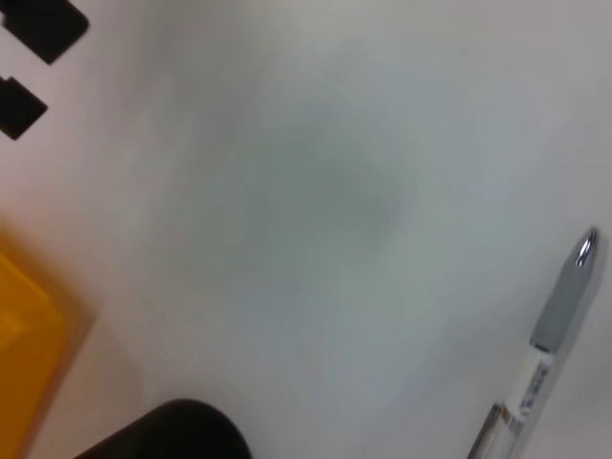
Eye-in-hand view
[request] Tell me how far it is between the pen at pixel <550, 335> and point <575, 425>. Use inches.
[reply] about 1.6 in
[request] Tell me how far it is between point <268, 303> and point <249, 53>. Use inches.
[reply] about 5.2 in
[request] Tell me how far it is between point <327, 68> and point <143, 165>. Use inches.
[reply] about 4.8 in
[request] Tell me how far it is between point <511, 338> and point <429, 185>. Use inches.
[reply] about 3.1 in
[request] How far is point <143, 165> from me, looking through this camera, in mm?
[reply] about 334 mm
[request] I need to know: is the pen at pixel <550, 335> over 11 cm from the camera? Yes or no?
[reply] yes
